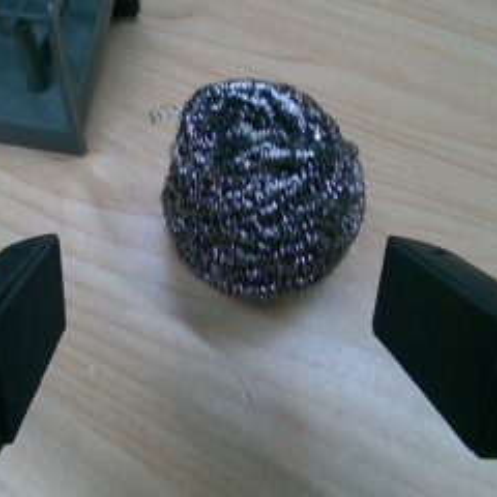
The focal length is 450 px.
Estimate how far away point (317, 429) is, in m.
0.134
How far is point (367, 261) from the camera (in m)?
0.160
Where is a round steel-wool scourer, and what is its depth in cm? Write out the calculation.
Position in the image: (261, 199)
Edge pixels: (243, 295), (287, 88)
Apparent size = sqrt((287 - 243)^2 + (295 - 88)^2) = 212 px
Physical size ≈ 5.9 cm
Depth = focal length * physical size / apparent size = 450 * 5.9 / 212 = 12.5 cm
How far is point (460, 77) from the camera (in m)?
0.202
